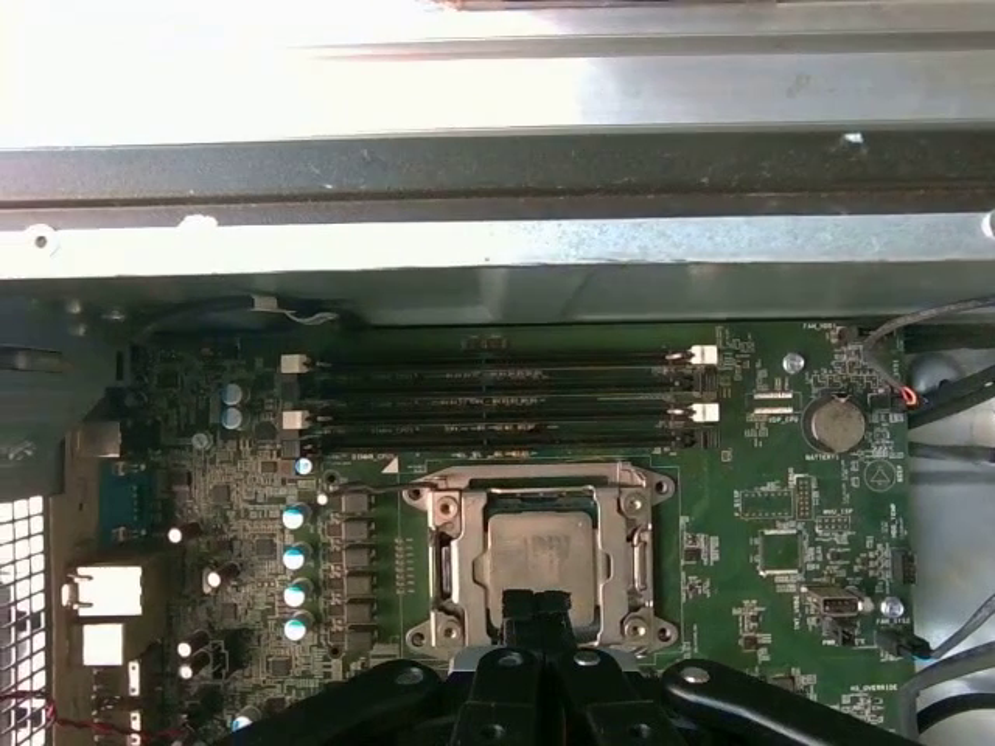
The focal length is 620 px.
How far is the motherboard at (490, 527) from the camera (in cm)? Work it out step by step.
Physical span ≈ 30.3 cm
Opposite edges: (103, 532), (907, 523)
Span in the image = √((907 - 103)² + (532 - 523)²) = 804 px
Depth = focal length · physical span / span in the image = 620 · 30.3 / 804 = 23.4 cm
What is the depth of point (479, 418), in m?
0.235
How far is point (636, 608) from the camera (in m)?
0.230
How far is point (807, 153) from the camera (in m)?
0.087
